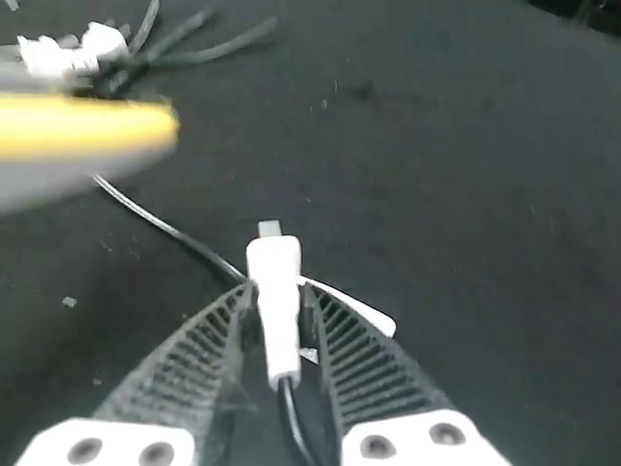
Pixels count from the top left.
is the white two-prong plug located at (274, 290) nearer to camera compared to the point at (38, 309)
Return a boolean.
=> True
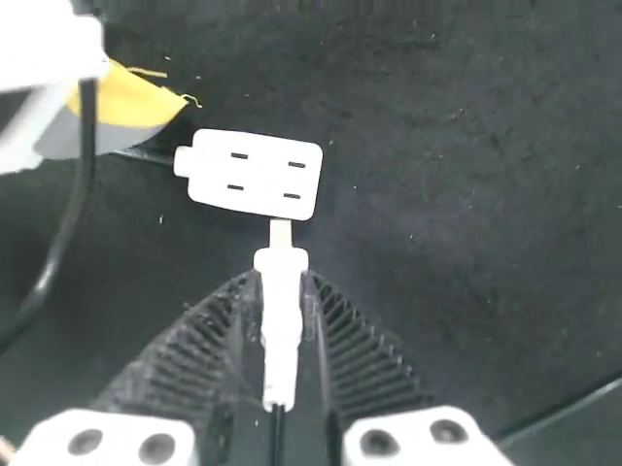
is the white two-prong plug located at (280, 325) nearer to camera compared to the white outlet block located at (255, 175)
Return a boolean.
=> True
